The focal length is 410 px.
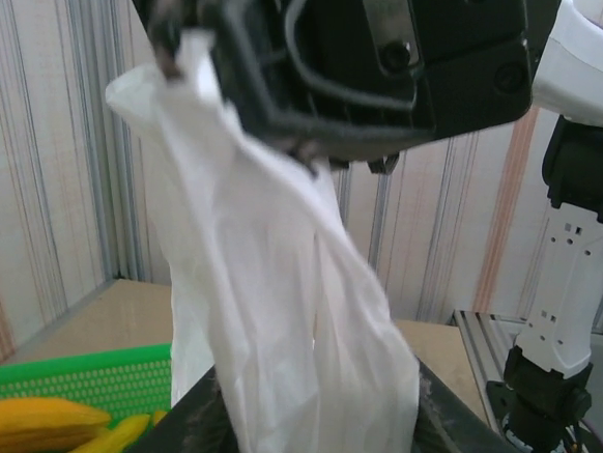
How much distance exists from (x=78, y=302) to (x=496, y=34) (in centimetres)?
88.0

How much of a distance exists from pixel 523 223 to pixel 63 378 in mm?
772

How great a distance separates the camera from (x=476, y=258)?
783 mm

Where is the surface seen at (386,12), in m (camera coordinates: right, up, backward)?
(0.020, 0.051, -0.095)

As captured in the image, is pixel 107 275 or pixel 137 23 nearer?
pixel 137 23

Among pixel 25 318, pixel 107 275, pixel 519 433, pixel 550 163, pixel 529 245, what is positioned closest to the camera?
pixel 550 163

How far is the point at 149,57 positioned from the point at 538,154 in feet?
2.391

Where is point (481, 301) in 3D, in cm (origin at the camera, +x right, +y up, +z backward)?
(36.5, -15.1, -81.0)

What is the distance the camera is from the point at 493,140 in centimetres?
70.5

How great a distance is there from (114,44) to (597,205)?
797 millimetres

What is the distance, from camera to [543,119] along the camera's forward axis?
68.1 centimetres

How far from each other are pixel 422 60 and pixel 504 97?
0.024 meters

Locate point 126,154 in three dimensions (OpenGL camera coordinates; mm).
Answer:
(-355, 145, -825)

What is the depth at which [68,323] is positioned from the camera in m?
0.727

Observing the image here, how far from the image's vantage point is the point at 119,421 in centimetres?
50.8

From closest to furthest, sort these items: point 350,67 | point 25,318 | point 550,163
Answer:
1. point 350,67
2. point 550,163
3. point 25,318

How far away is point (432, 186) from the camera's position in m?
0.750

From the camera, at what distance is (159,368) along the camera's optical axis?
20.37 inches

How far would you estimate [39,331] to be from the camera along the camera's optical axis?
712mm

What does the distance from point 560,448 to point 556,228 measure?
0.952 feet

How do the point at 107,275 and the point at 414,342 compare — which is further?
the point at 107,275

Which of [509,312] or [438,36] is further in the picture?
[509,312]

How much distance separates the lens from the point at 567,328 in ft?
1.440
